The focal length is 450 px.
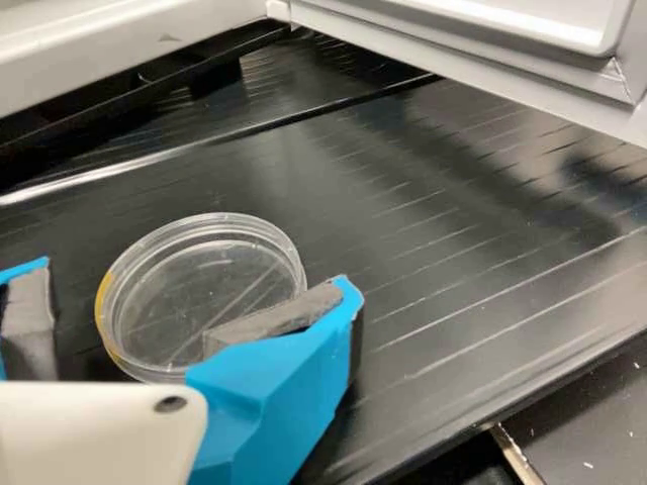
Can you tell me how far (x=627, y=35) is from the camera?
0.674 ft

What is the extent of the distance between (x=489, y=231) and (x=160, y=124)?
0.243 metres

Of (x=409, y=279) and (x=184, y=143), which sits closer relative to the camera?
(x=409, y=279)

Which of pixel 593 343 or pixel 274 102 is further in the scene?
pixel 274 102

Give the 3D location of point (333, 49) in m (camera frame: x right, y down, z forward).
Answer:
(0.012, -0.168, 0.406)

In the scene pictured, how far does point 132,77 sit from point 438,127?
0.224 metres

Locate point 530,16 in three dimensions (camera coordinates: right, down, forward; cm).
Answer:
(11.0, -11.6, 23.9)

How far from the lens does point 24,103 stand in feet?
0.970

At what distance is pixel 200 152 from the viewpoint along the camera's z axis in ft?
1.011

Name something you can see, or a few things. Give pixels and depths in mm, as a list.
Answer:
- black ribbed tray [455,232]: 233 mm

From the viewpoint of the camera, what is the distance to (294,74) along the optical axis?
1.247 ft

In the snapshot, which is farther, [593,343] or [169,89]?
[169,89]

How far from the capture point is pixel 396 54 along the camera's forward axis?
0.320 m

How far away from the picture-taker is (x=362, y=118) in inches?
12.68

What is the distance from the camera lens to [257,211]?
0.256 metres

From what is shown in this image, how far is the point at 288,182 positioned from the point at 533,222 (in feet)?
0.449

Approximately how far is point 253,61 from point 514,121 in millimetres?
226

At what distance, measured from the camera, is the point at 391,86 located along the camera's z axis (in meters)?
0.351
